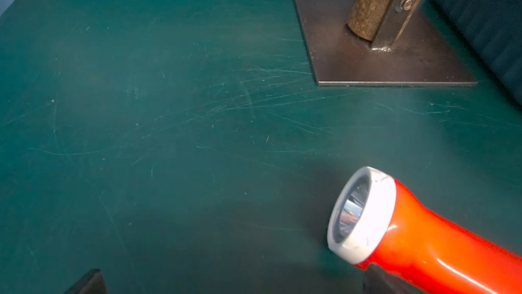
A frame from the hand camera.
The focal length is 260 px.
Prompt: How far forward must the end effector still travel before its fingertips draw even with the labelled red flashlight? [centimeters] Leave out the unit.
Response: 1.5

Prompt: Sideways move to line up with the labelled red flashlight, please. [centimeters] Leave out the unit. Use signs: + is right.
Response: 6.6

